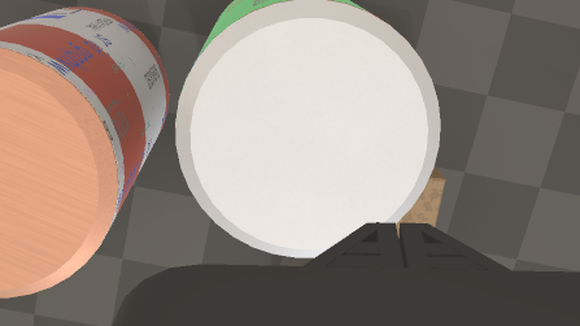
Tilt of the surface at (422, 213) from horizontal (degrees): 0
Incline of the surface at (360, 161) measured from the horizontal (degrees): 0
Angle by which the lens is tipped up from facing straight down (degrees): 16
